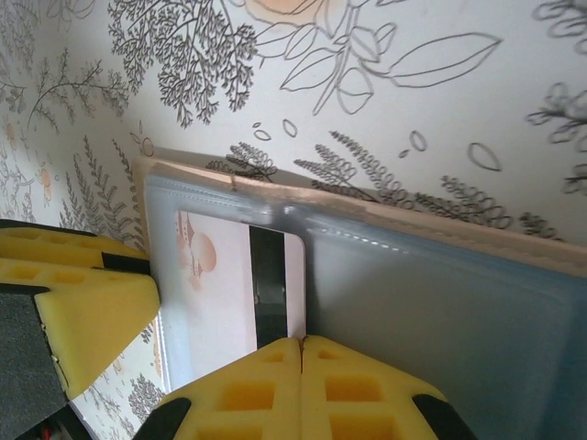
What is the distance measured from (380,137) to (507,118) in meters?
0.025

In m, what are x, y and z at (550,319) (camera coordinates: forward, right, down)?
(0.063, 0.046, 0.018)

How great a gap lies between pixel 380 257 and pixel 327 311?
0.90 inches

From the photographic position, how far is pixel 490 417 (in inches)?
2.92

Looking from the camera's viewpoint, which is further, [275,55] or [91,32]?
[91,32]

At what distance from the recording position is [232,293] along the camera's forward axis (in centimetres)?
11.1

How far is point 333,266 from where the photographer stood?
89mm

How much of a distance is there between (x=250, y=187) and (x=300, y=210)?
21 millimetres

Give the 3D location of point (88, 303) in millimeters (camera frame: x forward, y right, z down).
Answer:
(110, -64, 26)

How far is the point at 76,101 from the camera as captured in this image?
0.170 meters

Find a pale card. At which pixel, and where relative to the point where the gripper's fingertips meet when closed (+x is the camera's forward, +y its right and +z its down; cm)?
(215, 293), offset (2.4, -2.8, -1.1)

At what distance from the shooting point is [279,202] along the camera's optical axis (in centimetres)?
9.7

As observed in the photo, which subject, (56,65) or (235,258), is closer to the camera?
(235,258)

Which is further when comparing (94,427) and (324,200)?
(94,427)

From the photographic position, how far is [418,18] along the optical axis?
70mm

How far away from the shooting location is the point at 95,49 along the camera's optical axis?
0.487ft

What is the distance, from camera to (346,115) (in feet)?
0.275

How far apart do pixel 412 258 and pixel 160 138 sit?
0.102 metres
